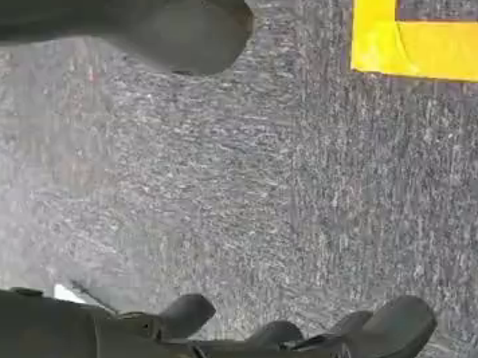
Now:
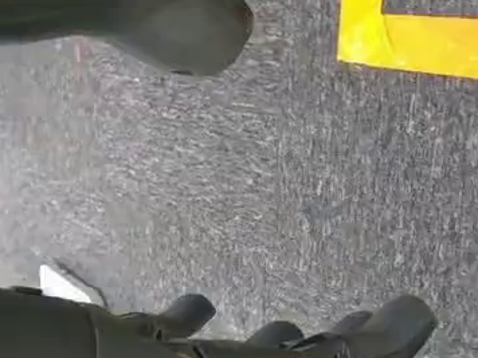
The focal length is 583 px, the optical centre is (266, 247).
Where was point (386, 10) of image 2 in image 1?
[399, 17]
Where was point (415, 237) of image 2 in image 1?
[435, 247]
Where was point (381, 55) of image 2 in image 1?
[396, 63]
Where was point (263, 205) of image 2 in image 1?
[278, 219]
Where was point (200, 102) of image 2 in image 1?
[213, 116]
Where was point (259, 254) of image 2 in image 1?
[275, 268]
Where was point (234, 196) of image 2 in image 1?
[249, 210]
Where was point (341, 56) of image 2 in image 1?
[355, 66]
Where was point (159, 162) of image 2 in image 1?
[172, 178]
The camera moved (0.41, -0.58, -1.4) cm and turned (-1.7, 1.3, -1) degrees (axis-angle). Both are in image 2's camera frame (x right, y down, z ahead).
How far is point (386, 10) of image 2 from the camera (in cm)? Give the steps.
Same point in image 1: (399, 17)
Lens distortion: small
Without the rotation = (399, 17) rotated by (1.7, -1.3, 1) degrees = (391, 0)
Shift in y = 0 - 10 = -10 px
Pixels from centre = 0 - 247 = -247 px
Depth = (focal length · move down - pixels from centre · move ahead) / shift = (583 · (-0.58) - (-247) · (-1.4)) / (-10) = (-338.14 - 345.8) / (-10) = -683.94 / (-10) = 68.4 cm
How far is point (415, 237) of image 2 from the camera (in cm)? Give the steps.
Same point in image 1: (435, 247)
Lens distortion: small
Without the rotation = (435, 247) rotated by (1.7, -1.3, 1) degrees = (421, 233)
Shift in x = 421 - 415 = 6 px, too small to triangulate
Estimated depth ≈ 74.5 cm
